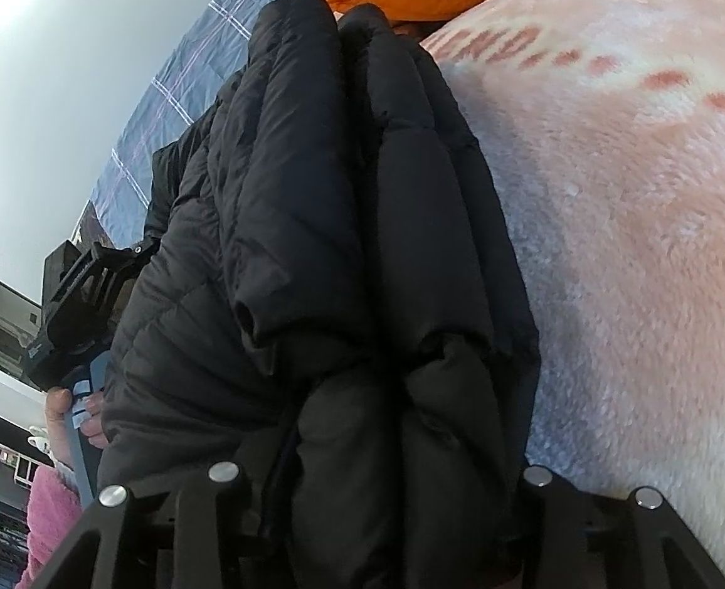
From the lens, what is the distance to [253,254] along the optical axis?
9.3cm

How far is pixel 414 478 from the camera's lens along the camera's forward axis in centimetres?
7.5

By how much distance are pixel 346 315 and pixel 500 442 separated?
0.148 ft

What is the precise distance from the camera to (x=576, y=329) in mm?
94

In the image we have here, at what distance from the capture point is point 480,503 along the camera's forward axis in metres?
0.070

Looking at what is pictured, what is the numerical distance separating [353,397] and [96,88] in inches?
60.39

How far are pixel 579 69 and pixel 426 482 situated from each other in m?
0.143

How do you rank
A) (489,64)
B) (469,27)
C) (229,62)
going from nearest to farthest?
1. (489,64)
2. (469,27)
3. (229,62)

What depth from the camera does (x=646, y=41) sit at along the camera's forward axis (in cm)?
8.5

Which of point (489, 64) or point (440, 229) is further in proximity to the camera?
point (489, 64)

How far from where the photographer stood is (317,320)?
0.288 ft

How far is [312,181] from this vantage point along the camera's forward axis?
0.316 feet

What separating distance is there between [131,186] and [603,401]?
4.534 ft

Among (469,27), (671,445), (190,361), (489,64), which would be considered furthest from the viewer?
(469,27)

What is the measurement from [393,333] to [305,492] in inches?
1.68

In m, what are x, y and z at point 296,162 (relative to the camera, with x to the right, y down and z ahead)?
(-0.018, -0.035, 0.098)

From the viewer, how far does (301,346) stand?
0.293ft

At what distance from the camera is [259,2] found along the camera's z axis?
2.707 feet

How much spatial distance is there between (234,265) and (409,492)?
2.75 inches

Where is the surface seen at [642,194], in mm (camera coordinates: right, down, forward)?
(73, -27, 79)

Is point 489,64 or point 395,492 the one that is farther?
point 489,64

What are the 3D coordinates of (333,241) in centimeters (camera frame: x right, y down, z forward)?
(-0.7, -1.3, 9.3)

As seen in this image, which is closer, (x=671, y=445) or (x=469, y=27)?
(x=671, y=445)
